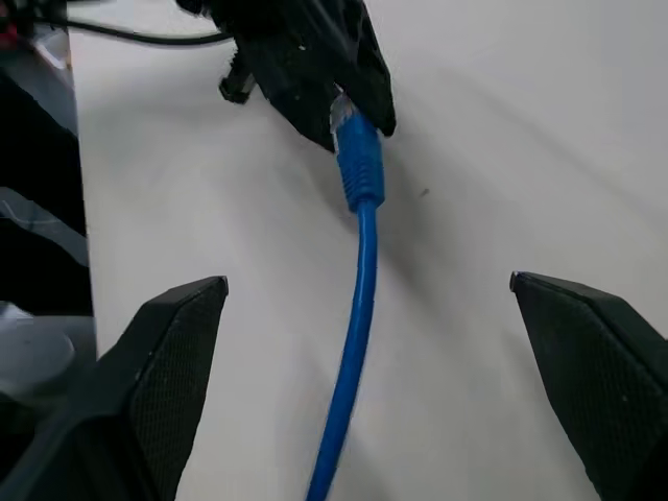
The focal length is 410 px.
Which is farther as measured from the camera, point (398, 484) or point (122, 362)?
point (398, 484)

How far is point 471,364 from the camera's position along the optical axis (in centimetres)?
14.7

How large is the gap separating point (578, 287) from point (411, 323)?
83 millimetres

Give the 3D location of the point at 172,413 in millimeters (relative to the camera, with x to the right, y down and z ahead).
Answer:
(-26, 27, 68)

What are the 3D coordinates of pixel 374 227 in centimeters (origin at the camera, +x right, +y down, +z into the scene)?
(1.2, -0.6, 10.9)

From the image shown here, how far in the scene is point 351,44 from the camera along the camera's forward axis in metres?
0.12

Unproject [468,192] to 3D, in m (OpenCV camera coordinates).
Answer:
(0.066, -0.027, 0.195)

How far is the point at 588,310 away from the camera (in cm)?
7.3

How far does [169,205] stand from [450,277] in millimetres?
148

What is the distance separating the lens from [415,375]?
0.486 feet

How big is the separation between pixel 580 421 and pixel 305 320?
0.358 feet

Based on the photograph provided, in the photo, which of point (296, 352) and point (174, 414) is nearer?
point (174, 414)

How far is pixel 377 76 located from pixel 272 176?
107mm

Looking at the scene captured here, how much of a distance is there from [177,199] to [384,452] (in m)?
0.16

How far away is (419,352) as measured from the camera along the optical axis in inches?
6.06

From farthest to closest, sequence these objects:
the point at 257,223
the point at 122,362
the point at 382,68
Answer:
the point at 257,223, the point at 382,68, the point at 122,362

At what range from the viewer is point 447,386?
143mm

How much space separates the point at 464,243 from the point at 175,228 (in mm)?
141

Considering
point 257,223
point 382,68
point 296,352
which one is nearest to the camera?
point 382,68

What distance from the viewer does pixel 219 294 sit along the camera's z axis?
97 mm

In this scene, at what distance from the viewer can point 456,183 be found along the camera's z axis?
7.80 inches

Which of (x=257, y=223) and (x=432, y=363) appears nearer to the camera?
(x=432, y=363)

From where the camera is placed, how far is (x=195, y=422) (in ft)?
0.26
